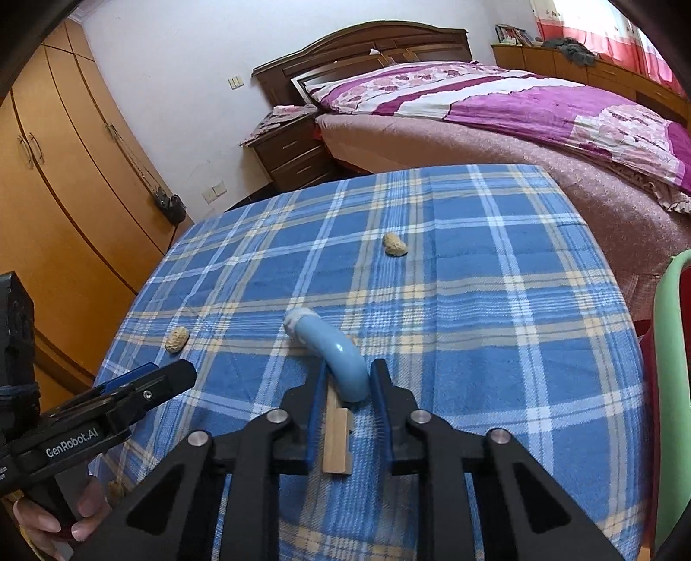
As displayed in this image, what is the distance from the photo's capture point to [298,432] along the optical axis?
0.234 ft

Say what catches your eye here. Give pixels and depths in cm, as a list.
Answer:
- curved light-blue tube (341, 363): 11.6 cm
- blue plaid tablecloth (475, 302): 14.4 cm
- thin wooden stick (337, 445): 10.9 cm

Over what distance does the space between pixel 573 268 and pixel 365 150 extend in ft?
3.852

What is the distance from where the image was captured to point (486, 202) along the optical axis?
19.9cm

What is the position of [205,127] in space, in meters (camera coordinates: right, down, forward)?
(-0.960, -1.178, 1.337)

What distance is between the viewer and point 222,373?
17.5 centimetres

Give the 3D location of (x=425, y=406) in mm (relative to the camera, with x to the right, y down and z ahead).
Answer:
(38, 52, 117)

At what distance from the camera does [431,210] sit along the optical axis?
0.214 meters

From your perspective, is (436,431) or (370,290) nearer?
(436,431)

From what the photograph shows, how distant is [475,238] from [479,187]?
0.081 m

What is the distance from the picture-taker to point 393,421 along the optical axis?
2.92 inches

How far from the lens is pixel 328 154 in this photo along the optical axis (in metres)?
1.504

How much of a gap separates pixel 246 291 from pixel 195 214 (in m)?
1.883

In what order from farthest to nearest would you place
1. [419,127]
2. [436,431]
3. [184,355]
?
[419,127] > [184,355] > [436,431]

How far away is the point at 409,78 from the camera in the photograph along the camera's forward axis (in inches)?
48.86

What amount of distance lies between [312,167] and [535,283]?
1.648 m

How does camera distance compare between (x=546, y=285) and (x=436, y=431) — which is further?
(x=546, y=285)

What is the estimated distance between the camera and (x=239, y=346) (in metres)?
0.186
